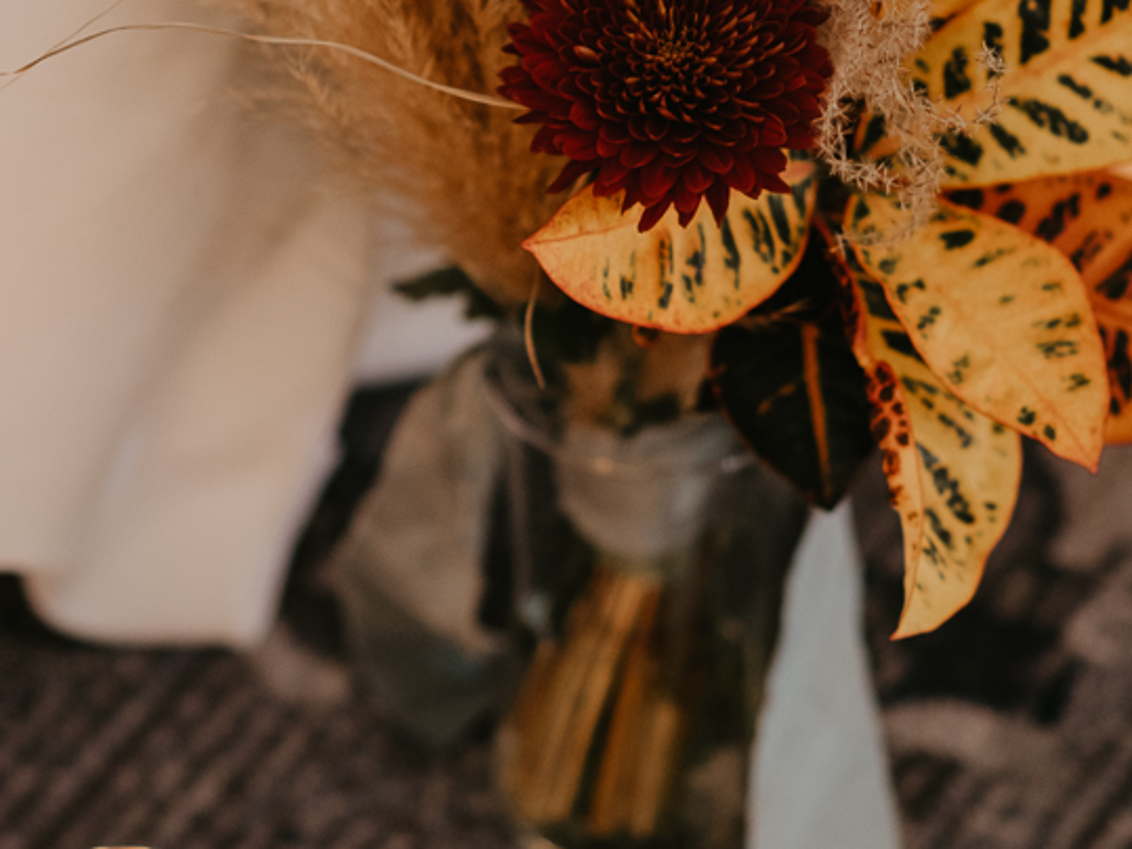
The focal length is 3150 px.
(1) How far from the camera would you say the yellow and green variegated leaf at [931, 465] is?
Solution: approximately 82.3 cm
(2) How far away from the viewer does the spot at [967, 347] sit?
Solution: approximately 80.9 cm
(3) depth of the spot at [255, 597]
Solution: approximately 108.6 cm
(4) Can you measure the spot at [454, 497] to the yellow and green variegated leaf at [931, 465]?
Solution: approximately 25.5 cm
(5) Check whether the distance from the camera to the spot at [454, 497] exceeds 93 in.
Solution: no
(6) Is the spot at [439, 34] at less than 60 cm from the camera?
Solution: no
